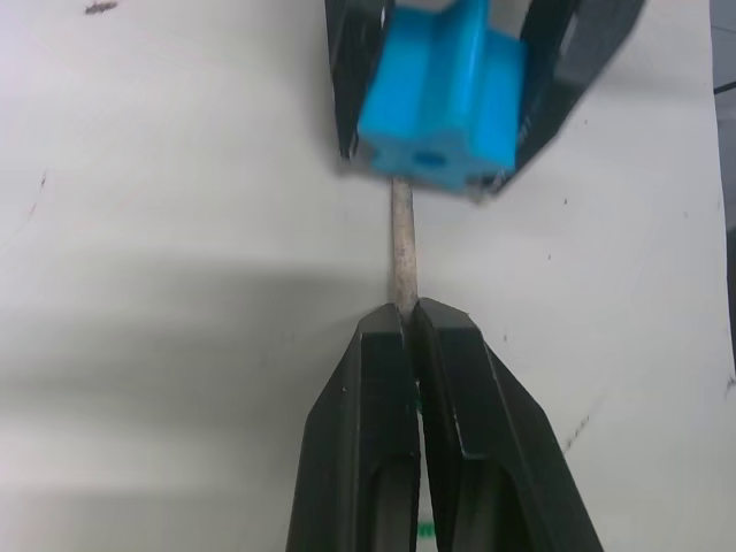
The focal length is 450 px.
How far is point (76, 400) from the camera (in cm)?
9.3
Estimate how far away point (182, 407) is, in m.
0.10
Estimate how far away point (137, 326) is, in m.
0.10
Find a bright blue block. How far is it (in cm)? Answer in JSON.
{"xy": [438, 121], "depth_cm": 8.2}
